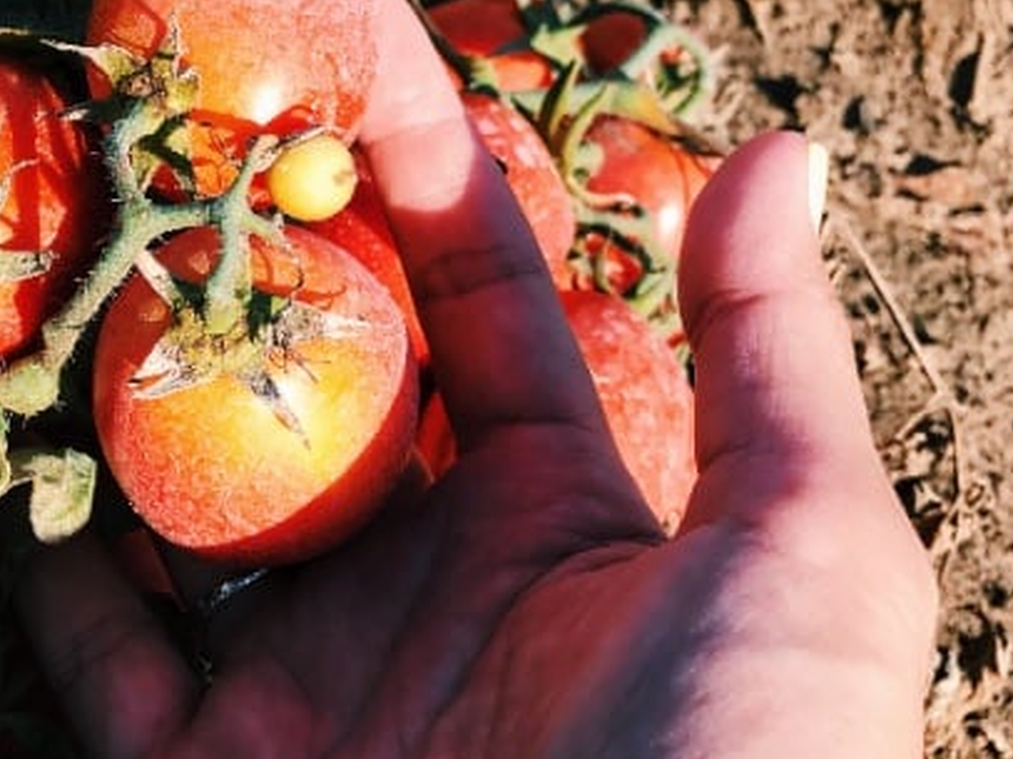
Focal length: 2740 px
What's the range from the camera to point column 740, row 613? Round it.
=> 16 inches
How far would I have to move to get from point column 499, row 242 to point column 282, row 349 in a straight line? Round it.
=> 3 inches
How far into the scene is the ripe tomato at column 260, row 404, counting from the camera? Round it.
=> 16 inches
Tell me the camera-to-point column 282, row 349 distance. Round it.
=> 16 inches
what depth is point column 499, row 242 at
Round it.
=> 19 inches
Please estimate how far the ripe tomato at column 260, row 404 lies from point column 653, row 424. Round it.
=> 4 inches
